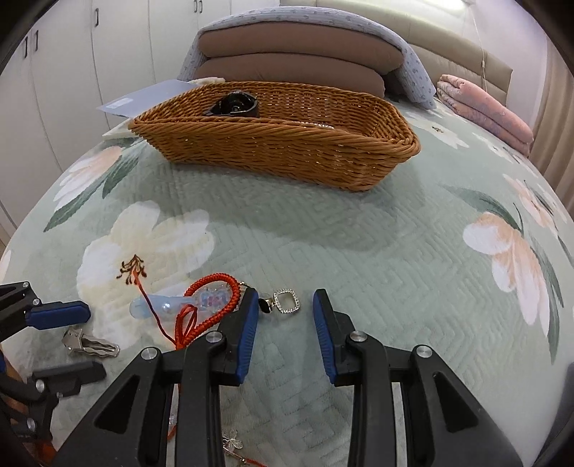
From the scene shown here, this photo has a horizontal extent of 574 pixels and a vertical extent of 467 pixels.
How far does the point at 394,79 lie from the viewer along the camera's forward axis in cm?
52.1

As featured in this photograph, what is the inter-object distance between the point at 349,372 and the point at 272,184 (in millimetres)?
167

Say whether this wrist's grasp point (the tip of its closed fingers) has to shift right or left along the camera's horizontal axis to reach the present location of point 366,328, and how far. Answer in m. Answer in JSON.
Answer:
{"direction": "right", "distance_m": 0.045}

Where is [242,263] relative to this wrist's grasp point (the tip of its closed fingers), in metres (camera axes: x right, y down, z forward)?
(-0.030, -0.021, 0.013)

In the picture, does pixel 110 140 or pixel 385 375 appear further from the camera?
pixel 110 140

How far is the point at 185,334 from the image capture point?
10.6 centimetres

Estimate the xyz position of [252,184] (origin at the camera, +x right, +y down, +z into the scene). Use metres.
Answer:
(-0.031, -0.050, 0.195)

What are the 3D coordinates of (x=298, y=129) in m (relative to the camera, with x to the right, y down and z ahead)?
(0.008, -0.075, 0.138)

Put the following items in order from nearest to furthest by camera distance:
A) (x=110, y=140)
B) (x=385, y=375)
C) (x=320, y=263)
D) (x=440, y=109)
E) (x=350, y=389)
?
(x=385, y=375) < (x=350, y=389) < (x=320, y=263) < (x=110, y=140) < (x=440, y=109)

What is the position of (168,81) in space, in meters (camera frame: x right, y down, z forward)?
(-0.316, -0.425, 0.415)

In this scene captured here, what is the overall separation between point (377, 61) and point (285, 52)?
270 mm

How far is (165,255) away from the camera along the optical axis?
143mm

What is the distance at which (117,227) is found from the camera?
15.8 cm

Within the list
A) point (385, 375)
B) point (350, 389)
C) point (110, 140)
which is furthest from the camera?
point (110, 140)

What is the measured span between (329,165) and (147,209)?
0.547ft

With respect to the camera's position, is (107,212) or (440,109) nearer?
(107,212)

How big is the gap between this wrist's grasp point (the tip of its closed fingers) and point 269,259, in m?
0.031

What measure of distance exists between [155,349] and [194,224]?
11.3 centimetres

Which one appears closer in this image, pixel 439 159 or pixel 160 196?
pixel 160 196

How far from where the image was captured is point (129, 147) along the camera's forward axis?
0.891 feet

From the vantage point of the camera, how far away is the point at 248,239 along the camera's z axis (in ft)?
0.508

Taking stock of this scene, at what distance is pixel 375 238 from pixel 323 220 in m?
0.043

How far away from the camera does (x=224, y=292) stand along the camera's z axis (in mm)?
127

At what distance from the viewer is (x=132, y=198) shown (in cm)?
18.5

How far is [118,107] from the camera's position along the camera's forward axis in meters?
0.284

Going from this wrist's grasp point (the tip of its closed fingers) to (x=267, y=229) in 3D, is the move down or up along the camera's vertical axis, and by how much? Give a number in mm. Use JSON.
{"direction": "up", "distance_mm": 44}

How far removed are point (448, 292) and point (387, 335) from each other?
64mm
